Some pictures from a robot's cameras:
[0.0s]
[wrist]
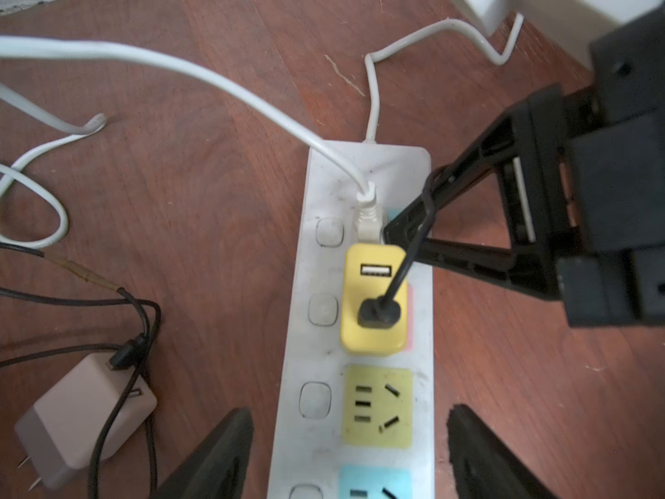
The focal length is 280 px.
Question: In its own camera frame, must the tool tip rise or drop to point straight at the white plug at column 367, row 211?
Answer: Up.

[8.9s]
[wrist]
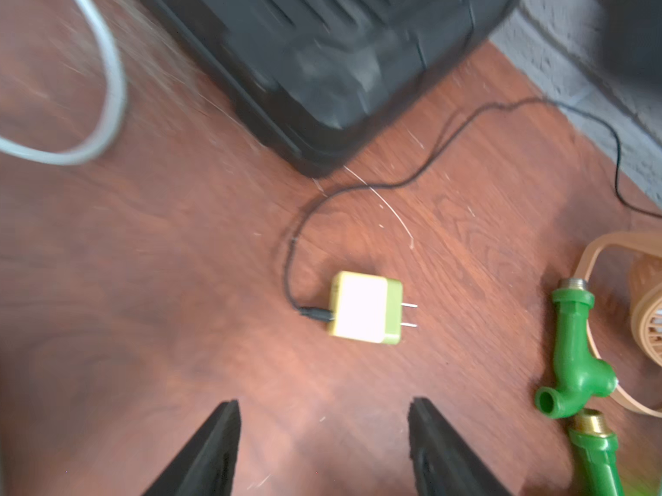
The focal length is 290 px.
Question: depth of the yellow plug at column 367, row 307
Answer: 20.1 cm.

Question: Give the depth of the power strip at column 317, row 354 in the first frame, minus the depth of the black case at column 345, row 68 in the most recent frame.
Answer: -2.4 cm.

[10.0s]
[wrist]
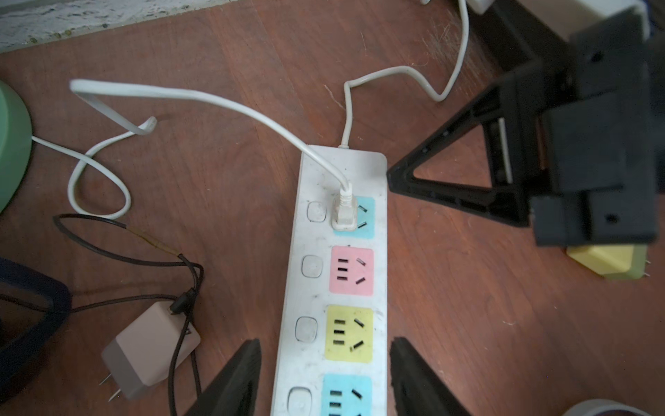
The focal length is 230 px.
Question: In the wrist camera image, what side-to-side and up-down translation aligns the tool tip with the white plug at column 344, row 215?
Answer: Right 1.1 cm, then up 0.4 cm.

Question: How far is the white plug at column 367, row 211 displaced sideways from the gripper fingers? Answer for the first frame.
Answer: Right 0.7 cm.

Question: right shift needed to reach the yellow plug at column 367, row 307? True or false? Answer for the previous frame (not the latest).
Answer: True.

